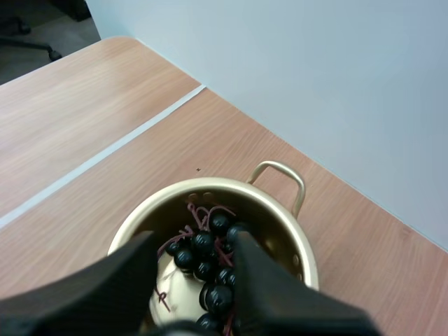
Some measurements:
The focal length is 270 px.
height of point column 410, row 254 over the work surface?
Point column 410, row 254 is 0.0 inches above the work surface.
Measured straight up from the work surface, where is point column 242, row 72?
Measured up from the work surface, point column 242, row 72 is at 2.5 inches.
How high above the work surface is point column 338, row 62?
Relative to the work surface, the height of point column 338, row 62 is 5.4 inches.
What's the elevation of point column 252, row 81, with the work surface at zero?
Relative to the work surface, the height of point column 252, row 81 is 2.4 inches.
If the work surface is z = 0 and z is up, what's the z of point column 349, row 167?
Measured up from the work surface, point column 349, row 167 is at 1.1 inches.
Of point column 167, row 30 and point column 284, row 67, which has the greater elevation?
The one that's higher is point column 284, row 67.
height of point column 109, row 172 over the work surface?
Measured up from the work surface, point column 109, row 172 is at 0.0 inches.
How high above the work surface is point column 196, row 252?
Measured up from the work surface, point column 196, row 252 is at 1.6 inches.
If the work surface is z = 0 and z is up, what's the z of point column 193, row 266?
Relative to the work surface, the height of point column 193, row 266 is 1.3 inches.
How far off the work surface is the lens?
The lens's height over the work surface is 11.2 inches.
